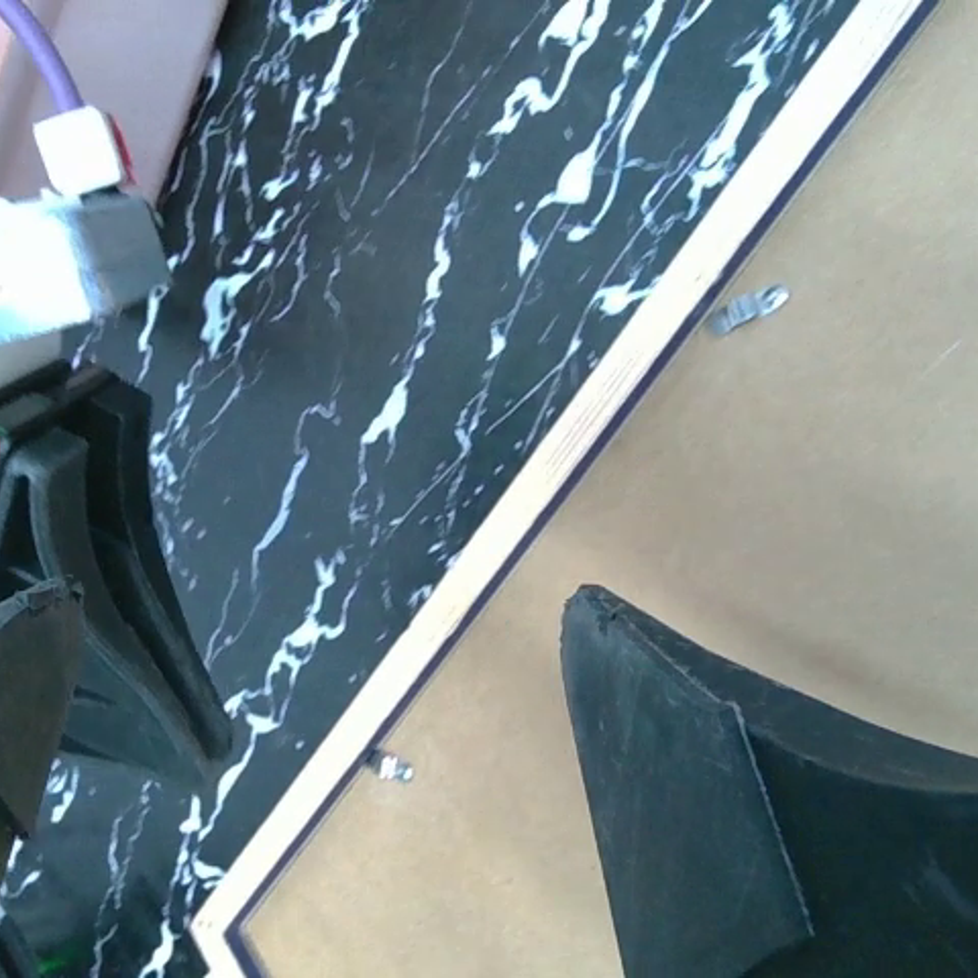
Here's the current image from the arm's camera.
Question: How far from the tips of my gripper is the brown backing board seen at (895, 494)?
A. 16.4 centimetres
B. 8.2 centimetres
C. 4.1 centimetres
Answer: A. 16.4 centimetres

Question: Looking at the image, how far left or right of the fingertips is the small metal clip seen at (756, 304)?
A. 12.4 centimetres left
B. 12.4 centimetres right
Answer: B. 12.4 centimetres right

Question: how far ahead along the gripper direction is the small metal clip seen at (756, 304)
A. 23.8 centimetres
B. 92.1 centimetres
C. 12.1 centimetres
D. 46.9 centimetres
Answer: C. 12.1 centimetres

